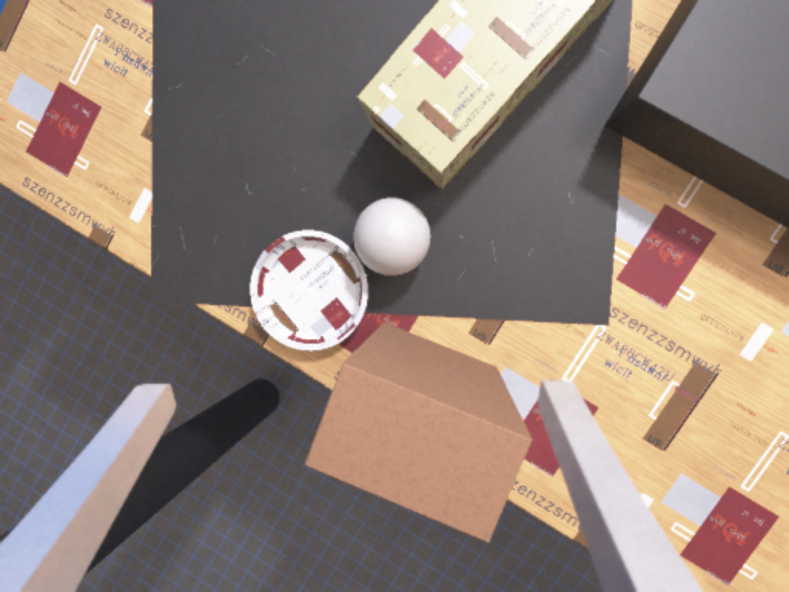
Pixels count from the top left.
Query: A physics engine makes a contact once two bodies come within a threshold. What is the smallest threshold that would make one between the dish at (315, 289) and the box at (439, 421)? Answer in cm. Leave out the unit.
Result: 2
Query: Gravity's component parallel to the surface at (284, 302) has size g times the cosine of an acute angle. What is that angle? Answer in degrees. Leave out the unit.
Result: 90
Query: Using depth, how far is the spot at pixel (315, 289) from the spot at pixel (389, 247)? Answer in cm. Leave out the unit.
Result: 11
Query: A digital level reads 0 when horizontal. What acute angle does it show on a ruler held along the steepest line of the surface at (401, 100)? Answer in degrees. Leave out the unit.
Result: 0
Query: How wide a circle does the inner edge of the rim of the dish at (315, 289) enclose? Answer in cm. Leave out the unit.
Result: 10
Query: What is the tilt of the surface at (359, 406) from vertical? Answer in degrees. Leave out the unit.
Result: 90
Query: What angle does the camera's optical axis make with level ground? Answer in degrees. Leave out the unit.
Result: 83
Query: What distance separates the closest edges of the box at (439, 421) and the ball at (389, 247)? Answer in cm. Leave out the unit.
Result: 5
